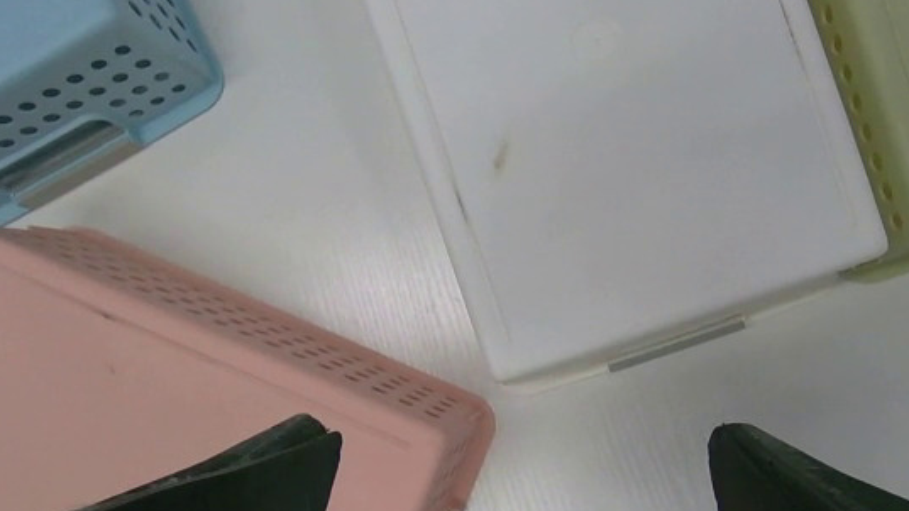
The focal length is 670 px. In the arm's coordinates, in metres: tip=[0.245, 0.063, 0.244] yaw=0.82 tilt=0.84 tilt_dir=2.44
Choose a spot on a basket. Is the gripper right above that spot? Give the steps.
Basket: at (104, 63)
Going straight down, the gripper lands at: (545, 379)
Offset right in the image ≈ -0.227 m
Offset up in the image ≈ 0.159 m
Image right, in the arm's axes = (cos(yaw), sin(yaw)) = (cos(0.82), sin(0.82)) = (0.682, 0.731)
Image up, in the arm's axes = (-sin(yaw), cos(yaw)) = (-0.731, 0.682)
Move = offset right × image right + offset up × image up = -0.227 × (0.682, 0.731) + 0.159 × (-0.731, 0.682) = (-0.271, -0.057) m
Target = tip + move = (0.245, 0.063) + (-0.271, -0.057) = (-0.026, 0.006) m
Length of the move = √((-0.271)² + (-0.057)²) = 0.277 m
Lined up (within 0.02 m)? 0.277 ≥ 0.02, so no
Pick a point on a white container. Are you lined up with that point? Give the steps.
White container: at (630, 129)
Going straight down, the gripper lands at: (545, 379)
Offset right in the image ≈ 0.039 m
Offset up in the image ≈ 0.116 m
Image right, in the arm's axes = (cos(yaw), sin(yaw)) = (cos(0.82), sin(0.82)) = (0.682, 0.731)
Image up, in the arm's axes = (-sin(yaw), cos(yaw)) = (-0.731, 0.682)
Move = offset right × image right + offset up × image up = 0.039 × (0.682, 0.731) + 0.116 × (-0.731, 0.682) = (-0.058, 0.108) m
Target = tip + move = (0.245, 0.063) + (-0.058, 0.108) = (0.187, 0.171) m
Length of the move = √((-0.058)² + 0.108²) = 0.123 m
Lined up (within 0.02 m)? 0.123 ≥ 0.02, so no
